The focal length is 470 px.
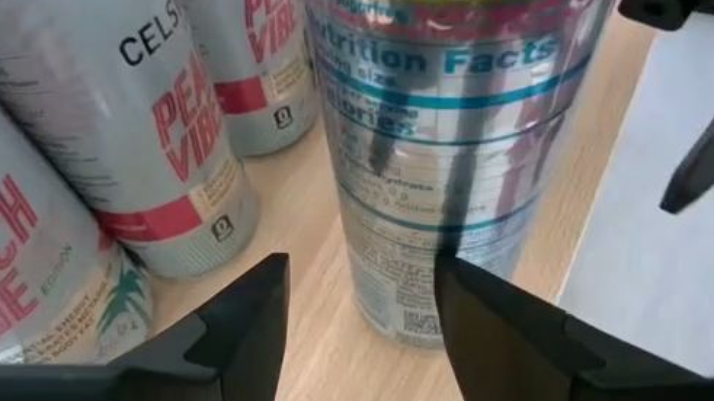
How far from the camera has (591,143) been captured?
0.21m

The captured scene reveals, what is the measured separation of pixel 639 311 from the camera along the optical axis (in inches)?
12.42

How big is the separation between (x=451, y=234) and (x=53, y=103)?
98mm

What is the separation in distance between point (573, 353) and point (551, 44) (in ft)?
0.14

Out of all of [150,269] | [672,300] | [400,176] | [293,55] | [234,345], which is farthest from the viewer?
[672,300]

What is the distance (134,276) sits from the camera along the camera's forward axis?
0.16 metres

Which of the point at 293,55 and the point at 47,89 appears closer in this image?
the point at 47,89

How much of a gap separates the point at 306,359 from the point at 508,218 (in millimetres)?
92

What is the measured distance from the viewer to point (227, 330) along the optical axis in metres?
0.07

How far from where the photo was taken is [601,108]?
22.3 cm

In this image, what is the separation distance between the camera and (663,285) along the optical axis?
32.5 centimetres

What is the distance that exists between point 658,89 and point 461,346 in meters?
0.44

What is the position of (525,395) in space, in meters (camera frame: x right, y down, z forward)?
(0.025, 0.029, 0.073)

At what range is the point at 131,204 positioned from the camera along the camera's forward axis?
138 millimetres

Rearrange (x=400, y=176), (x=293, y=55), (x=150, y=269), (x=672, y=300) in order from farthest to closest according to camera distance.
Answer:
(x=672, y=300), (x=293, y=55), (x=150, y=269), (x=400, y=176)

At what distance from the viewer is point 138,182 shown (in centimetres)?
13.3

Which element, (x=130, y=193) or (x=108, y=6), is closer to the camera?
(x=108, y=6)

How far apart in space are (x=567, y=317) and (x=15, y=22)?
11.8 centimetres

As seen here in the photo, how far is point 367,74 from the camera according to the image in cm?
7.3

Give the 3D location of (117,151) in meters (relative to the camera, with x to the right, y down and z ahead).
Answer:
(-0.065, -0.013, 0.122)

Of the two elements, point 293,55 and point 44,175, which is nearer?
point 44,175

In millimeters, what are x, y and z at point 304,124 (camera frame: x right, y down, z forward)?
(-25, -36, 217)

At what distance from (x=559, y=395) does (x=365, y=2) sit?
5.8 centimetres
